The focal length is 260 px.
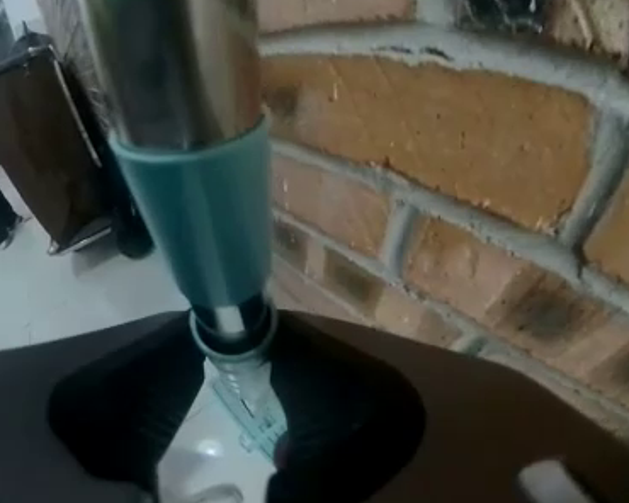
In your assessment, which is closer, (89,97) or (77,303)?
(89,97)

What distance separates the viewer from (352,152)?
0.123 meters

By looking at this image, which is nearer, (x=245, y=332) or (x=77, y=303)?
(x=245, y=332)

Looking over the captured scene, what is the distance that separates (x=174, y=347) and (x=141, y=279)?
1264mm

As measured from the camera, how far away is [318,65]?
0.099 m

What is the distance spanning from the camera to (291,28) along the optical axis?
3.59 inches

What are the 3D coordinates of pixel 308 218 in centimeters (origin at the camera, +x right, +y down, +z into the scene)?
(-0.4, -2.3, 18.3)

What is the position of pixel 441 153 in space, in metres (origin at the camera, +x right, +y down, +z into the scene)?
(0.052, -0.036, 0.097)

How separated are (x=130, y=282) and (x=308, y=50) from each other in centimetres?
132.8

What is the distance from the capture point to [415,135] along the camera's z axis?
0.098 meters

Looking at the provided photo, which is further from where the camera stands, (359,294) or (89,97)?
(89,97)

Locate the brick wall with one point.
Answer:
(495,152)

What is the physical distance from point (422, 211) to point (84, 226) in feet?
4.732

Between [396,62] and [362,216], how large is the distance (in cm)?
8.2

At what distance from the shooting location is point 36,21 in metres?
0.920

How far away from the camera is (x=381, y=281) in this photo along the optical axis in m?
0.173

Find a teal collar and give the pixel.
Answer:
(203, 218)

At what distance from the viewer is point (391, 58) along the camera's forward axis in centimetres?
8.1

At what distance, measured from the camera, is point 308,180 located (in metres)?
0.157
